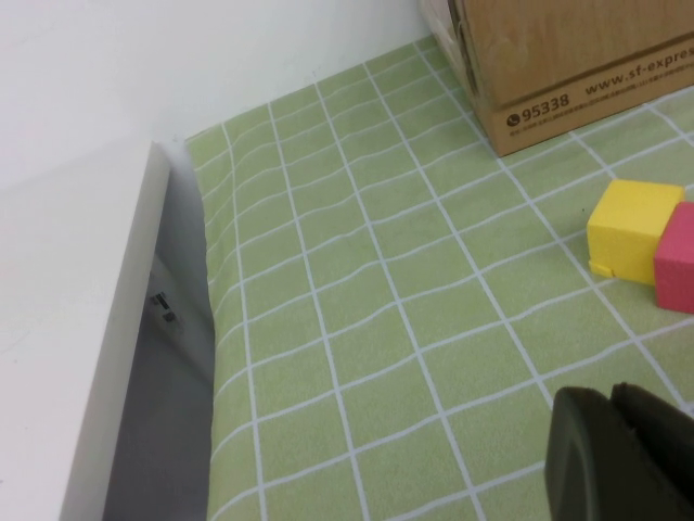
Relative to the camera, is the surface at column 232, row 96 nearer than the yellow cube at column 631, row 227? no
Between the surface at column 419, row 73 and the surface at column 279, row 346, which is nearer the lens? surface at column 279, row 346
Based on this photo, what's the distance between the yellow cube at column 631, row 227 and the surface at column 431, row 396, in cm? 12.7
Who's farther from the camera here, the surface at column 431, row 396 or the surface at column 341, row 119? surface at column 341, row 119
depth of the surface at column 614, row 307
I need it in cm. 33.1
